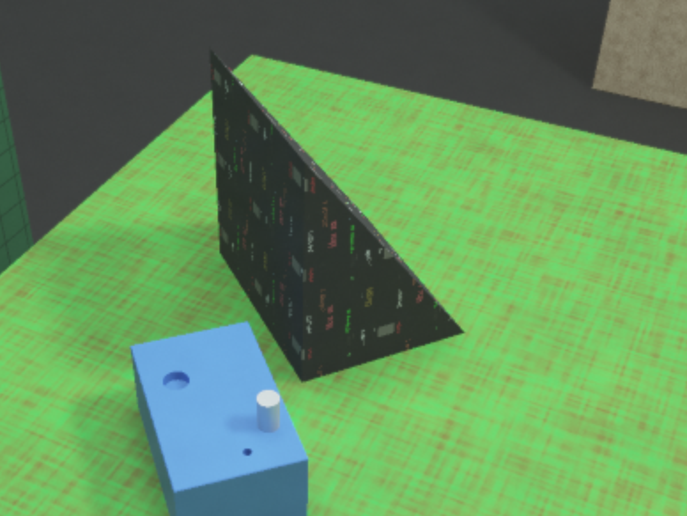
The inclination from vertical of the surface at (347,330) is 0 degrees.
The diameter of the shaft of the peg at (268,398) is 0.4 inches.
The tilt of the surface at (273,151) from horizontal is 90 degrees.
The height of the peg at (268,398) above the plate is 0.7 inches.
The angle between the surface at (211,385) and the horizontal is 0 degrees.
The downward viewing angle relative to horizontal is 38 degrees.
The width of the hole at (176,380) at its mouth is 0.5 inches.
